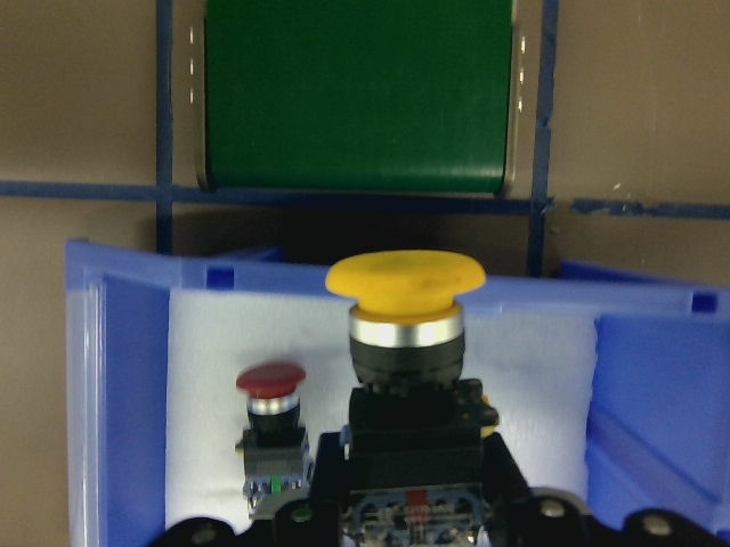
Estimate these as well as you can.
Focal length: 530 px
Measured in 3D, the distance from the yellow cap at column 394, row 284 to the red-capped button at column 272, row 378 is 167 mm.
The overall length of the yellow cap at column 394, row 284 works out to 44 mm.
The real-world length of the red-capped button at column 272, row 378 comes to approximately 35 mm.
